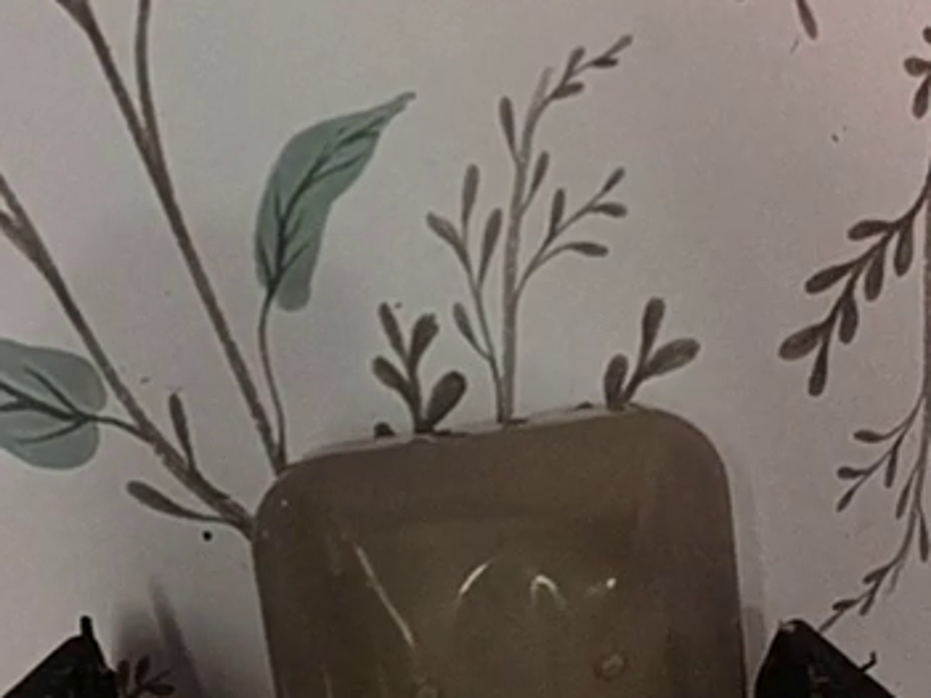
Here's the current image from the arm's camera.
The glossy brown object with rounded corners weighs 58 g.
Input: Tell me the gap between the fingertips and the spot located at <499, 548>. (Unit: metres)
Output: 0.03
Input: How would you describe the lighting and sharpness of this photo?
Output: The photo is dimly lit, a little blurry and grainy.
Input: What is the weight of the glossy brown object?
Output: 58 g
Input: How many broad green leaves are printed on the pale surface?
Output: two
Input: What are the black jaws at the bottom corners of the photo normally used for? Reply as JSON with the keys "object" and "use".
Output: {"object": "black gripper jaws", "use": "grasping and holding things"}
